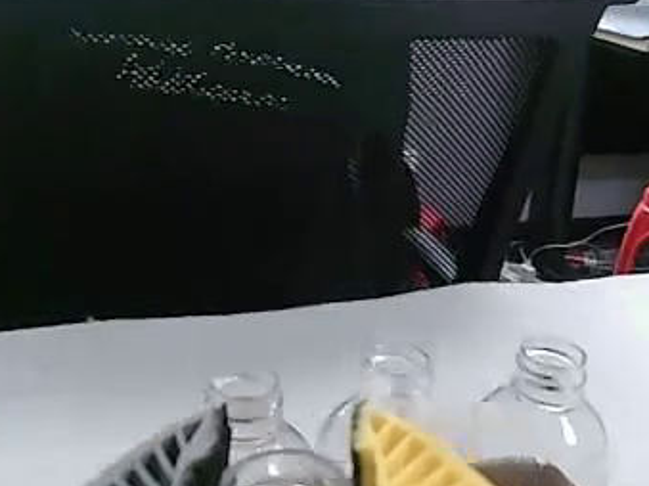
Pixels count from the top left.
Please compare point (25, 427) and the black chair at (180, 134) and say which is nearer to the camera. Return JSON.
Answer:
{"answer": "point (25, 427)"}
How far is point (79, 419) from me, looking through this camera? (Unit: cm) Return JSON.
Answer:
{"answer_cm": 40.0}
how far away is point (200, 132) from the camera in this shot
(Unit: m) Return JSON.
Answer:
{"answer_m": 0.589}
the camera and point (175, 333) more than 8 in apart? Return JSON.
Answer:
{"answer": true}
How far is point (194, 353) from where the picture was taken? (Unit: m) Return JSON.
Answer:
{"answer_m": 0.457}
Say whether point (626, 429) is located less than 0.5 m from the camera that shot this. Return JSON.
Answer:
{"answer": true}
